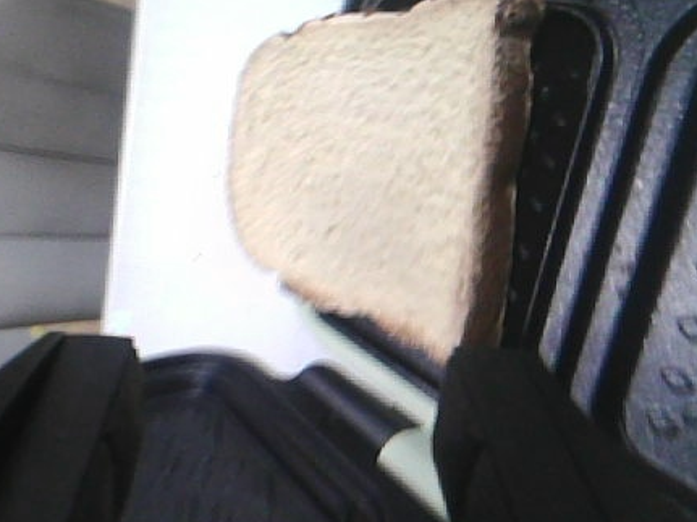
- What's the depth of pixel (482, 168) in this frame? In cm, please. Leave out the unit.
= 23.0
- Depth reading at pixel (96, 55)? In cm, please. Leave out the unit.
= 105.5
- What distance is pixel (236, 420) from the camera at? In cm, please. Leave out the unit.
= 26.4
- i need the depth for pixel (73, 267)
In cm, please. Leave out the unit.
= 115.5
- Estimate how far from the lens pixel (366, 243) is. In cm, please. Leave out the unit.
= 27.4
- Roughly how much farther back than pixel (228, 513) is pixel (249, 220)? In cm, please. Leave out the unit.
= 10.9
